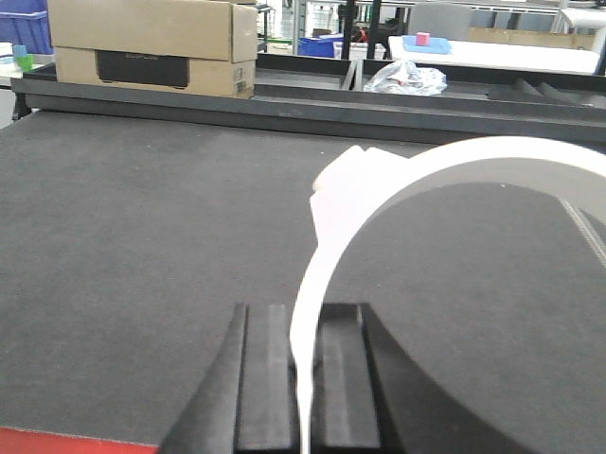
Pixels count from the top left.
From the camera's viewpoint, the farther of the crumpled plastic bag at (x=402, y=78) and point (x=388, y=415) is the crumpled plastic bag at (x=402, y=78).
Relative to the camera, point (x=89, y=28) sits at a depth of 116.1cm.
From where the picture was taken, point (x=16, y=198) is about 85.3cm away.
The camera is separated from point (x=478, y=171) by 15.1cm.
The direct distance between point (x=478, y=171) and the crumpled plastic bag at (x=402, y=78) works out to 176.0cm.
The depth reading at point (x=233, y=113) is 118.8cm.
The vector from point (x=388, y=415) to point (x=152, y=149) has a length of 105.8cm.
